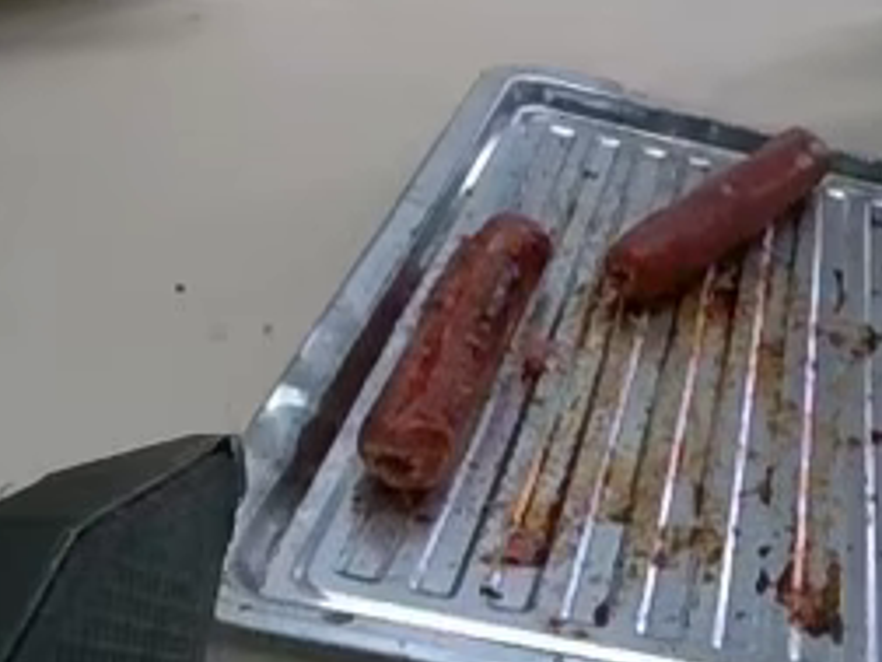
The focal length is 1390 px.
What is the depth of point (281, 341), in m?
0.278
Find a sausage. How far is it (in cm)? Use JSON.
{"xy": [418, 429], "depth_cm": 24.7}
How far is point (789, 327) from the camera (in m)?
0.321
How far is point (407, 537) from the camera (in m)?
0.239
